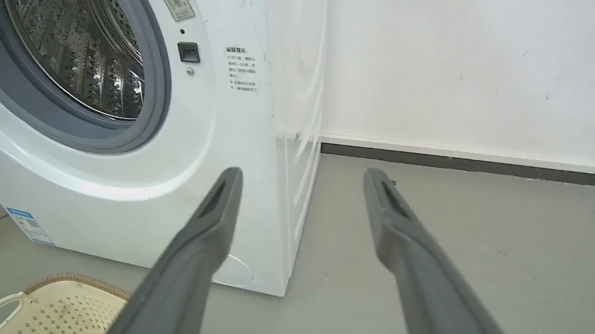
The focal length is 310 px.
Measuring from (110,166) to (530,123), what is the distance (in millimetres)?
969

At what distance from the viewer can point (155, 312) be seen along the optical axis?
6.2 cm

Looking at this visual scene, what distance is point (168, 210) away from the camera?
0.49 metres

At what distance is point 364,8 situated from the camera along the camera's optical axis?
2.356 feet

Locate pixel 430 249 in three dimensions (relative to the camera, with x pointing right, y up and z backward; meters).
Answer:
(0.034, -0.021, -0.079)

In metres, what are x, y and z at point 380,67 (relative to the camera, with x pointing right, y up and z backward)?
(0.213, 0.259, -0.793)

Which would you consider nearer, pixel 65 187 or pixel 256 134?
pixel 256 134

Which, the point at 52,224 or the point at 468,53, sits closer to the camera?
the point at 52,224

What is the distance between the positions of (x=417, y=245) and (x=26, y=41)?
68.0cm

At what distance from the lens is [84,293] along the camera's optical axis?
50.0 centimetres

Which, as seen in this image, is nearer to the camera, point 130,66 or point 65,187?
point 65,187

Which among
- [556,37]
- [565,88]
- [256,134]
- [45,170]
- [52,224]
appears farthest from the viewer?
[565,88]

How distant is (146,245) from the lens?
1.903 feet

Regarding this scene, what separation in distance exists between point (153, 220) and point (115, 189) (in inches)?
3.25

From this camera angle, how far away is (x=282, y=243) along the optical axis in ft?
1.64

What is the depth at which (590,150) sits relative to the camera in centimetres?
80.4

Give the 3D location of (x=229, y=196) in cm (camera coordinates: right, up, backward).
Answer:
(-2.1, -0.9, -9.5)

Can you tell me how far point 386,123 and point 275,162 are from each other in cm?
58.0

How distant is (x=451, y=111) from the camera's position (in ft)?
2.68

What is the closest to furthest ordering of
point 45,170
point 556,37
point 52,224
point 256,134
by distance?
point 256,134
point 45,170
point 52,224
point 556,37

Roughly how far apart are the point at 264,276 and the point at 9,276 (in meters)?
0.59

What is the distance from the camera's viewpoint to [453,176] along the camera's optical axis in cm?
89.7

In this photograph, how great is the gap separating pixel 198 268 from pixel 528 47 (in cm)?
88.9
